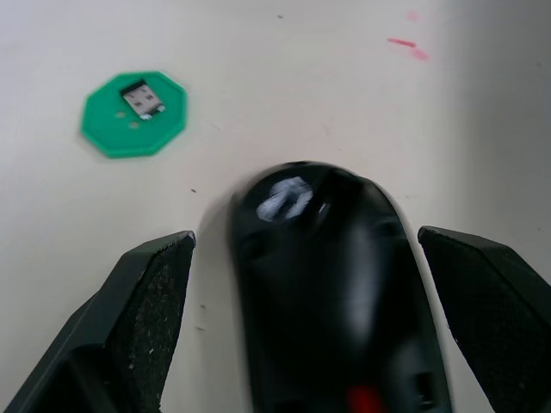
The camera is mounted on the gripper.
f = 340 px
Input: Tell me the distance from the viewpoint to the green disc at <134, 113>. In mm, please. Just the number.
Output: 162
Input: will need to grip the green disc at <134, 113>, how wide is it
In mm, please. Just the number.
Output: 50
